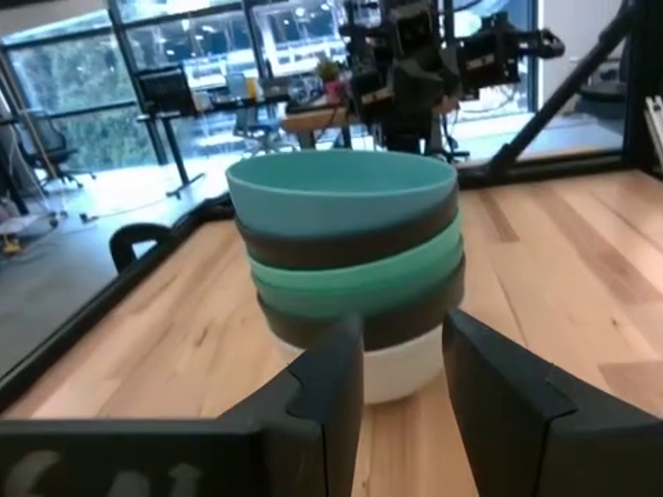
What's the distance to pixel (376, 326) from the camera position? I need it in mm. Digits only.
259
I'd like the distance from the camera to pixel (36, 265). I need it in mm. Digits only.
3562
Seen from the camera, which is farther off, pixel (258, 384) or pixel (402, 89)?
pixel (402, 89)
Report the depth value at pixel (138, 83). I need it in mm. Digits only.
4523
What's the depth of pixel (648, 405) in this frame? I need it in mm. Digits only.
275
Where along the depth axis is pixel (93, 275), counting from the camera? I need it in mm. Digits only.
3167
